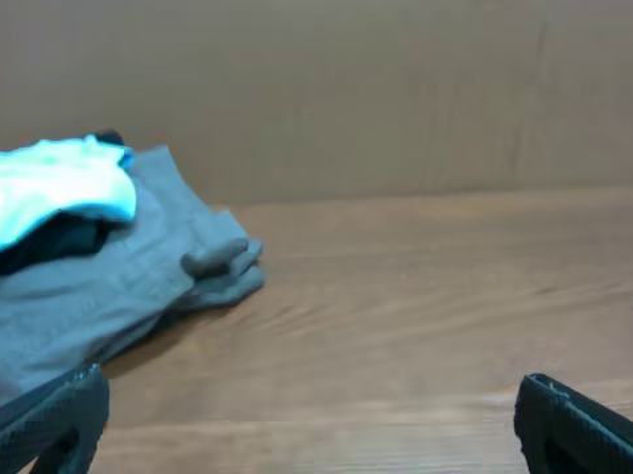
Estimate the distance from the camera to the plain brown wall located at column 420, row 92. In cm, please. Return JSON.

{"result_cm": 58.1}

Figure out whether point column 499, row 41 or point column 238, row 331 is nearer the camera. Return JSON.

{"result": "point column 238, row 331"}

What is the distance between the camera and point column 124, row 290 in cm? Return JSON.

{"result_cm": 31.8}

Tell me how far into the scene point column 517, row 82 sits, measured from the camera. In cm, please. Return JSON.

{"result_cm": 59.4}

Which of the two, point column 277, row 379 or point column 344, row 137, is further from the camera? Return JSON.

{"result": "point column 344, row 137"}

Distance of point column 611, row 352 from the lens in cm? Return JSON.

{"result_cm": 35.3}

